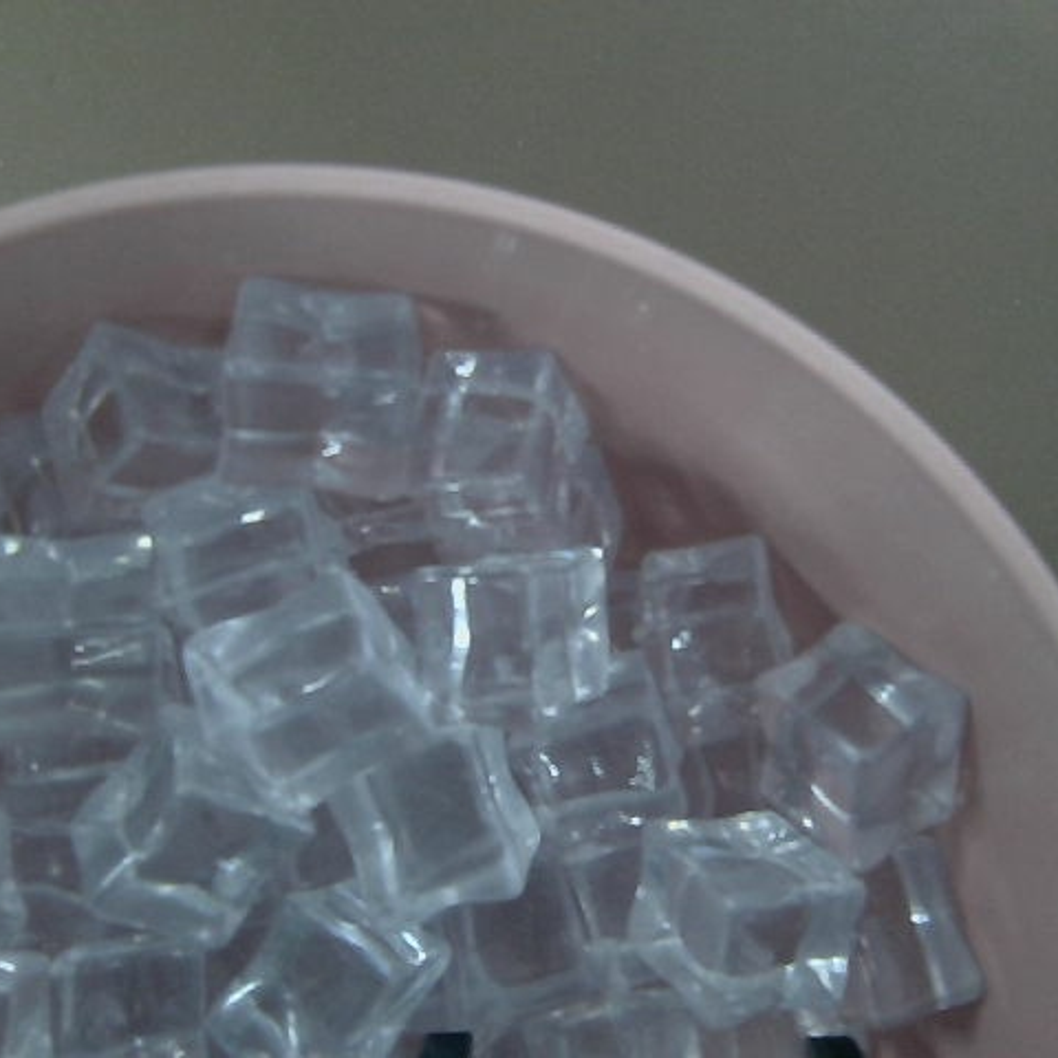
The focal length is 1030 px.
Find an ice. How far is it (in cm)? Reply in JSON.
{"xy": [869, 743], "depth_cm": 14.6}
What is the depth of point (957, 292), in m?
0.210
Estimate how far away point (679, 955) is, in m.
0.149
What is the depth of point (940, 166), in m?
0.213
